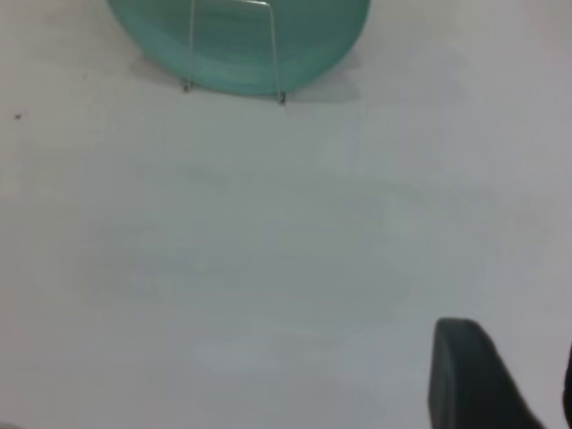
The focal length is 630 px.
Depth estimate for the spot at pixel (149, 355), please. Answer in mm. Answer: 428 mm
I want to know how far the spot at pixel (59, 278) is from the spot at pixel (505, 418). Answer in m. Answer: 0.410 m
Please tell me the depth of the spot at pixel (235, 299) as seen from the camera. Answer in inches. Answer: 17.8 in
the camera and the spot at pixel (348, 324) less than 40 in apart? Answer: yes
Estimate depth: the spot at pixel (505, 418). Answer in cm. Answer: 9.1 cm
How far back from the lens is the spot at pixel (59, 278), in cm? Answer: 45.2 cm
